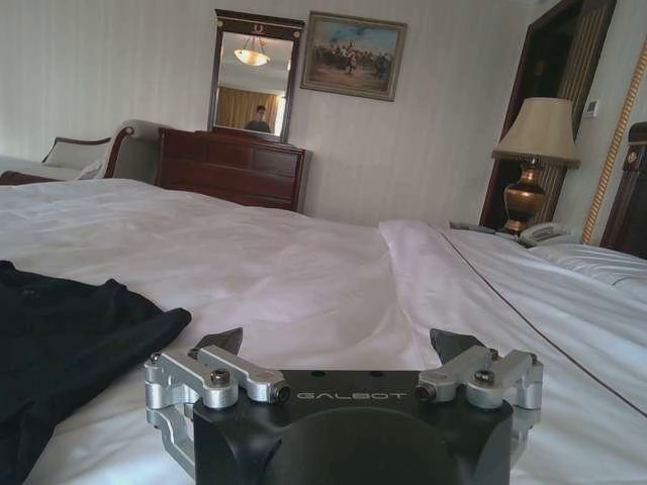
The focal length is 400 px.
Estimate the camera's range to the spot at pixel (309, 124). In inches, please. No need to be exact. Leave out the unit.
135
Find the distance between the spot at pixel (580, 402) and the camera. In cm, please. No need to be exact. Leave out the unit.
39
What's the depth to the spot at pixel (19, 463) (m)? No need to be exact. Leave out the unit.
0.25
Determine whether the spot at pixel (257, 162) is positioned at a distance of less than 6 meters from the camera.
yes
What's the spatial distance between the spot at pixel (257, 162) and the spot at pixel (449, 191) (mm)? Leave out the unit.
1678
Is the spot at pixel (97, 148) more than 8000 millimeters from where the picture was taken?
no
